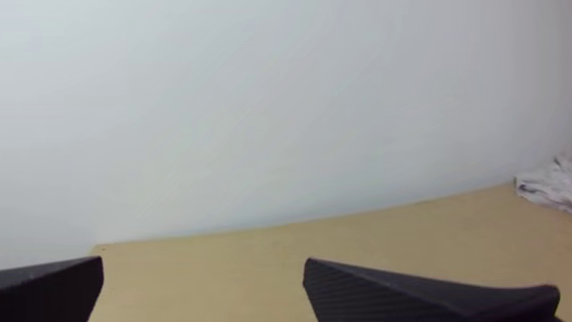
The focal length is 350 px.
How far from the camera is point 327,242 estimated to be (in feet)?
1.608

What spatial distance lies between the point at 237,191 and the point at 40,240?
0.380m

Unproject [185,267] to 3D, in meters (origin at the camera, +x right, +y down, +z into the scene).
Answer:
(-0.132, 0.146, 0.439)

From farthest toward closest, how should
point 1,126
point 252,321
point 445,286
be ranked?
point 1,126 → point 252,321 → point 445,286

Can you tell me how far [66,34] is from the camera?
0.465m

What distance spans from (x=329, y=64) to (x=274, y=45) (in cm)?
9.7

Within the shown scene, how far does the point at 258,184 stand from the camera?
0.568m

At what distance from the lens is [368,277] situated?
7.8 cm

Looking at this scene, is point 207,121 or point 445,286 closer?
point 445,286

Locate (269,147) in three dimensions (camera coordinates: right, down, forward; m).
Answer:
(-0.027, -0.023, 0.563)

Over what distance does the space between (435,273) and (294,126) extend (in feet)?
1.052

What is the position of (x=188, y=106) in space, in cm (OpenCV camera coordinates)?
(-15.2, -8.8, 52.7)

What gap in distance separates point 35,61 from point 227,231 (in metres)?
0.452

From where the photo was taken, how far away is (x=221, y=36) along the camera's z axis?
1.717 feet

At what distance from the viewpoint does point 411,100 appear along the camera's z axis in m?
0.604

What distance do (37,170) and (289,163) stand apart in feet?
1.446

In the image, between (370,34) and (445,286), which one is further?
(370,34)

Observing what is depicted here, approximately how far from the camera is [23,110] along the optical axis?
46.5 centimetres

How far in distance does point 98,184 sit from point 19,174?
16.2 cm

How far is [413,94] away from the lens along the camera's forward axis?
23.78 inches

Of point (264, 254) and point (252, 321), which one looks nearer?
point (252, 321)

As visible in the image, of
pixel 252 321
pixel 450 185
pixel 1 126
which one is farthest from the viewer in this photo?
pixel 450 185

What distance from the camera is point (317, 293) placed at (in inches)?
4.07
